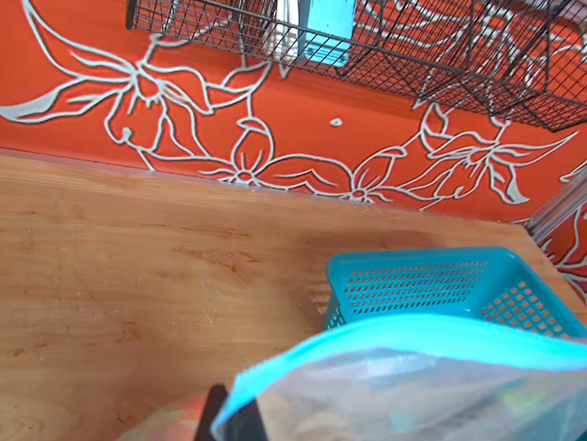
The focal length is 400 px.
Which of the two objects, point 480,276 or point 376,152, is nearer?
point 480,276

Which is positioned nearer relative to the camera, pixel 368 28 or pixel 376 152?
pixel 368 28

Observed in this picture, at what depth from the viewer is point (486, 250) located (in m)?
0.65

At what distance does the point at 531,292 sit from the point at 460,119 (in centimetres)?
27.5

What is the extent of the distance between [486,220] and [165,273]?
0.74m

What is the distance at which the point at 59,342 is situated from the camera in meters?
0.40

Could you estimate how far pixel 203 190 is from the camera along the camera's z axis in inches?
24.96

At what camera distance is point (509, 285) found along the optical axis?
67.2 cm

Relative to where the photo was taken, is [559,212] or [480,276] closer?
[480,276]

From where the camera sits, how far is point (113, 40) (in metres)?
0.47

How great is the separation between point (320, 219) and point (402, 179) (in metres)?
0.20

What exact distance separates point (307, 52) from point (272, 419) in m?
0.34

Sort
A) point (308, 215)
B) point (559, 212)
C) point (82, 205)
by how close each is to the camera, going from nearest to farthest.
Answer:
1. point (82, 205)
2. point (308, 215)
3. point (559, 212)

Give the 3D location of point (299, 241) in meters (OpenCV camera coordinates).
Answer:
(0.005, 0.028, 0.649)

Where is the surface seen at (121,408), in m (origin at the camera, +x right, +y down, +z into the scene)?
(-0.172, 0.173, 0.393)

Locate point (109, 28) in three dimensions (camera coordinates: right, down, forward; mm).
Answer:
(-236, -231, 462)

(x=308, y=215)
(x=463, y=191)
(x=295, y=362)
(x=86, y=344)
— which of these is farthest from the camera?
(x=463, y=191)

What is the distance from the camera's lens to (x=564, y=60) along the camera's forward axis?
0.68 m

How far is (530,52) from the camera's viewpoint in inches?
24.52

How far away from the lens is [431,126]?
73.0 centimetres

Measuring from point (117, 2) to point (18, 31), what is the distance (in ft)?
0.43

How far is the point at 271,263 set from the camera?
596 millimetres

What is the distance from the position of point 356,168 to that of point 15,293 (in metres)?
0.57
